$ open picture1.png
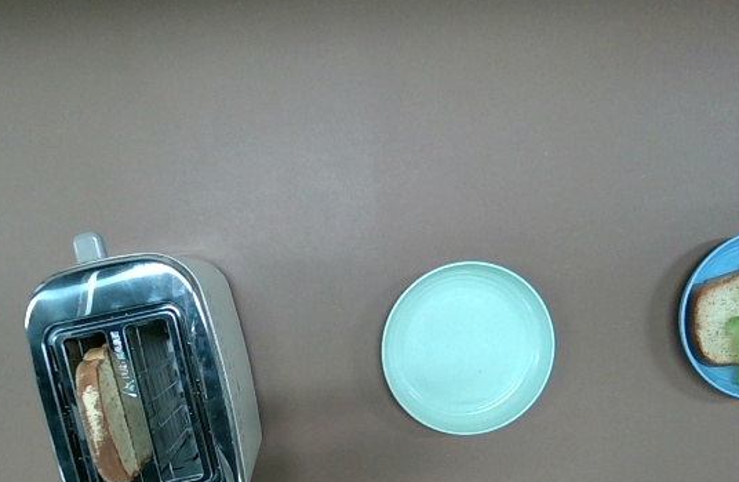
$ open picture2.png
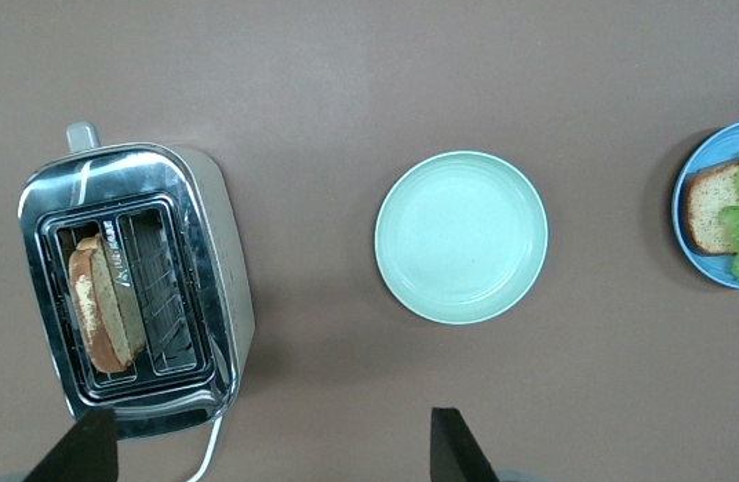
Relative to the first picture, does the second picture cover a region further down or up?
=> down
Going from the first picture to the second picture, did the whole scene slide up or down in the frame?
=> up
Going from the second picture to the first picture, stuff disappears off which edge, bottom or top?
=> bottom
